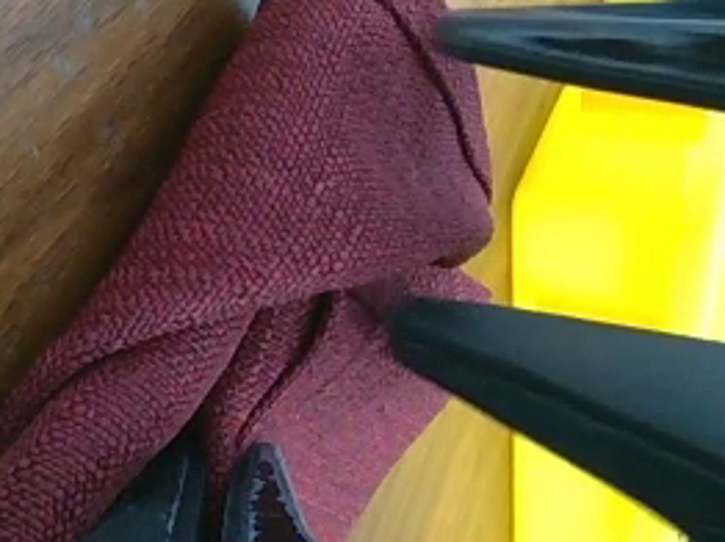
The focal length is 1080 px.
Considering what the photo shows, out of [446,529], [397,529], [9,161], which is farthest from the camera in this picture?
[446,529]

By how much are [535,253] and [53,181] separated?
0.784 ft

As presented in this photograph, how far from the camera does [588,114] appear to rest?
0.35m

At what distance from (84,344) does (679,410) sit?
7.0 cm

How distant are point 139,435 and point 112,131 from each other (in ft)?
0.12

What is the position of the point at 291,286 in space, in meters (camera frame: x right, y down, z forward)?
(-0.009, 0.002, 0.131)

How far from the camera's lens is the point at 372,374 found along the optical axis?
16.4 cm

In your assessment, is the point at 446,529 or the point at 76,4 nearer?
the point at 76,4

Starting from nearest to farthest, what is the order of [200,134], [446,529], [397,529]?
[200,134]
[397,529]
[446,529]

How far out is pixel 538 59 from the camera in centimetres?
12.6

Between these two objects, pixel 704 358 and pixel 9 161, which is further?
pixel 704 358

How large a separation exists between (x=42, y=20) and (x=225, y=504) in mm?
57

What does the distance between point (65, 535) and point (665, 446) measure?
0.07 meters

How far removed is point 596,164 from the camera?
1.098 feet

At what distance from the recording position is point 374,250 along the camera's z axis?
0.14 metres

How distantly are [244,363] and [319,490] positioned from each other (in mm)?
39

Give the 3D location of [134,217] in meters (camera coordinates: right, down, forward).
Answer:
(-0.030, -0.007, 0.139)

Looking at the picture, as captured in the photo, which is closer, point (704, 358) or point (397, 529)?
point (704, 358)

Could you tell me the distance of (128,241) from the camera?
0.13 m

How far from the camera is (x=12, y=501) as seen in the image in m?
0.11

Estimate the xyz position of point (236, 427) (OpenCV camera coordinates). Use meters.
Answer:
(-0.016, 0.020, 0.135)

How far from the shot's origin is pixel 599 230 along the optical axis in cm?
32.2

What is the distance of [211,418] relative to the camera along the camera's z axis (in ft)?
0.43
